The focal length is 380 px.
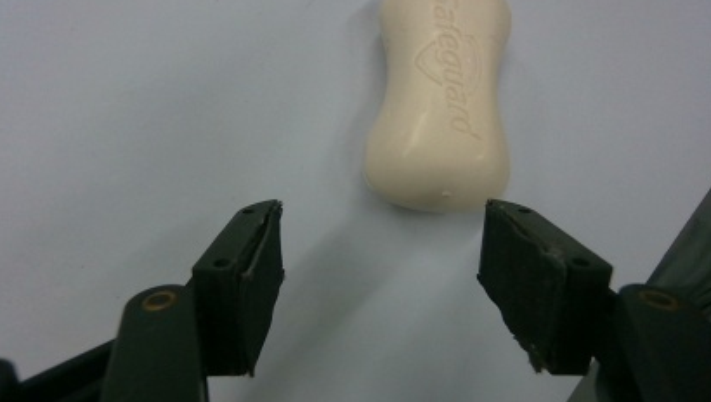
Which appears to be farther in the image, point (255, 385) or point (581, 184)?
point (581, 184)

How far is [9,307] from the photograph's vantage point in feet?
0.413

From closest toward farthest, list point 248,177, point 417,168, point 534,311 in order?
point 534,311 → point 417,168 → point 248,177

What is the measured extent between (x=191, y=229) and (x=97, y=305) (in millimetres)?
40

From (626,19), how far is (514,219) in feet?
0.510

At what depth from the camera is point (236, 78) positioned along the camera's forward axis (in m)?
0.152

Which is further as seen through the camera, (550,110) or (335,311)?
(550,110)

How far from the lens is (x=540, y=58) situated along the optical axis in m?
0.166

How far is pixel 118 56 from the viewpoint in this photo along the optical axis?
0.150 meters

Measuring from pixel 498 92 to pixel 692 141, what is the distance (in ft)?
0.284

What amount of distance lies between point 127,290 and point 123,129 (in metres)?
0.061

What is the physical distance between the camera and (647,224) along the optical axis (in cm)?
15.1

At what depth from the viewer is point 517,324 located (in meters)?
0.082

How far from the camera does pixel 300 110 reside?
0.151 meters

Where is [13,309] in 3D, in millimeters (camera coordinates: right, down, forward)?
(-116, 37, 126)

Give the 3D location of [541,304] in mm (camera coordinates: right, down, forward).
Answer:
(36, 20, 74)

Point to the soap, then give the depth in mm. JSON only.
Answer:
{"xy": [439, 101], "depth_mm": 122}

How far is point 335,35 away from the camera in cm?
16.0
